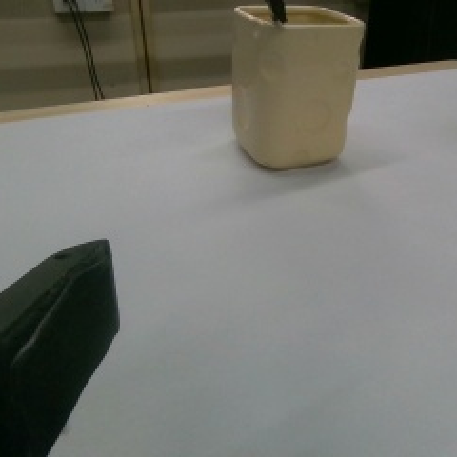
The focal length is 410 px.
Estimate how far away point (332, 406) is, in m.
0.174
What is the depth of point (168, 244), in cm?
25.4
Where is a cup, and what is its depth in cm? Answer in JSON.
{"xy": [294, 58], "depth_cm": 27.7}
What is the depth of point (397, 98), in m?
0.497
